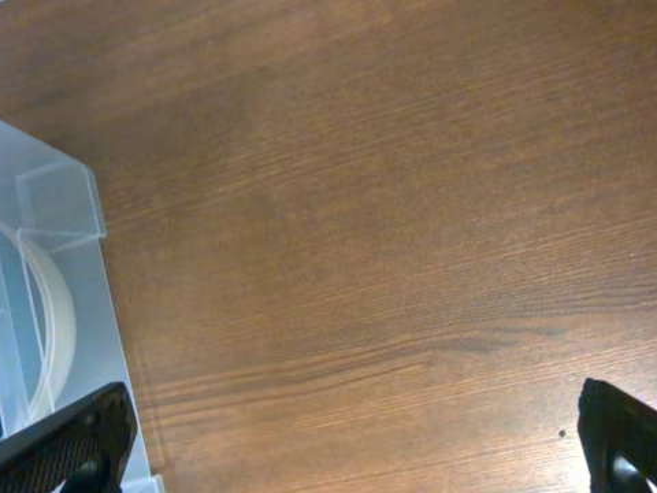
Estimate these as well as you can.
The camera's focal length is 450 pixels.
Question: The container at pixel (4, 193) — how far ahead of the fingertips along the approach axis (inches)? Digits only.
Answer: 8.0

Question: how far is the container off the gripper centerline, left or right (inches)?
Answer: left: 8.9

